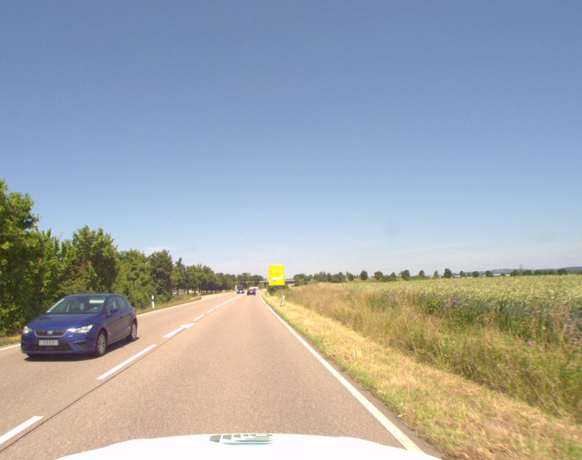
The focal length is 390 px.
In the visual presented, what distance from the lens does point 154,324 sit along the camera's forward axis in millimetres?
15735

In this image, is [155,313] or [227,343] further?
[155,313]

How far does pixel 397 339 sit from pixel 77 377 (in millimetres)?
7966

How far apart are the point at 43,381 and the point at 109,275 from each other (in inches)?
769

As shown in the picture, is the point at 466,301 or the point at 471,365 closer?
the point at 471,365

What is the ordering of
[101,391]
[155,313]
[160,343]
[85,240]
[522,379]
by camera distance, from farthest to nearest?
[155,313] > [85,240] > [160,343] > [522,379] > [101,391]

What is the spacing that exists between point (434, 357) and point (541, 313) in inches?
95.4

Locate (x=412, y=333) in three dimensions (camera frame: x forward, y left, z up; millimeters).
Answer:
(9944, -2933, -2573)

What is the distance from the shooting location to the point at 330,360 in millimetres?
7941

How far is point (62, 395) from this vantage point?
4.96 meters

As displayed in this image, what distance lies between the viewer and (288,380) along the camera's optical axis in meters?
6.19

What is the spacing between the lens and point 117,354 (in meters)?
8.33

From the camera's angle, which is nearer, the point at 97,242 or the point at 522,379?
the point at 522,379

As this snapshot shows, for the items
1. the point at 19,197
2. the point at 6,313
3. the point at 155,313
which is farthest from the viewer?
the point at 155,313

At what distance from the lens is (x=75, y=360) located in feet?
24.8

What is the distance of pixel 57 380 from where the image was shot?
5.72 meters

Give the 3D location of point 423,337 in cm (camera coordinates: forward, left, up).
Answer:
(941, -304, -253)

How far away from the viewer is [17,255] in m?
13.6

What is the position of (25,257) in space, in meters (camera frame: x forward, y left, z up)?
(14.44, 10.85, -1.04)

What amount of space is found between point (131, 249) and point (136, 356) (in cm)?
5102

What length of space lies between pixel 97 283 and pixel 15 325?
29.3ft

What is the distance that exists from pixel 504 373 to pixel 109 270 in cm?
2318

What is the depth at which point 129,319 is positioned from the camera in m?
10.2
